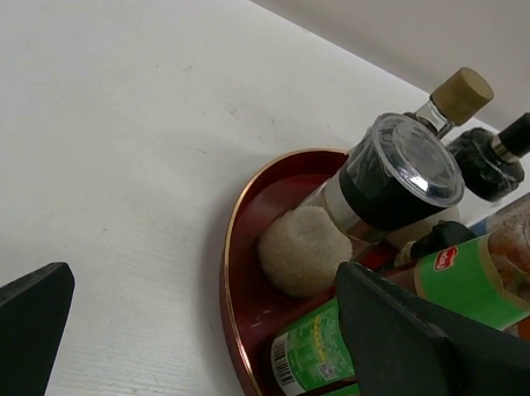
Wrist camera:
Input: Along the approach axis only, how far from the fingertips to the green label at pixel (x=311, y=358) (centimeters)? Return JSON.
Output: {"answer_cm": 1.6}
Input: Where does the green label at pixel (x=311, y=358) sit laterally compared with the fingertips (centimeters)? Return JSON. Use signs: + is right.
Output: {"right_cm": 5.6}
